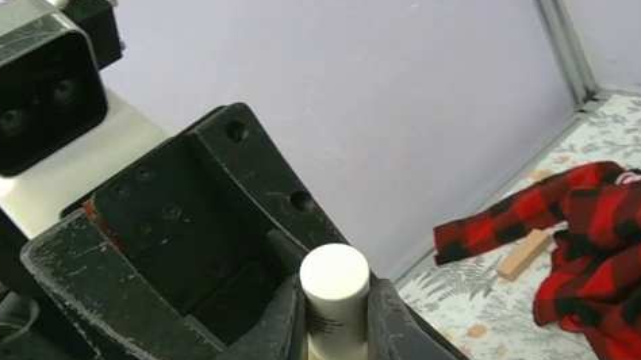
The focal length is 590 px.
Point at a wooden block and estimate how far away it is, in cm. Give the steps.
Position in the image: (536, 242)
Edge pixels: (501, 277), (545, 233)
Size in the image = √((545 - 501)² + (277 - 233)²) = 62 px
Real size ≈ 7.9 cm
Distance from the camera = focal length · real size / size in the image = 590 · 7.9 / 62 = 75.2 cm
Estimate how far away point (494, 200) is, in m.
0.868
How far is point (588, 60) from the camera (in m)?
0.911
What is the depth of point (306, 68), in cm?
76.0
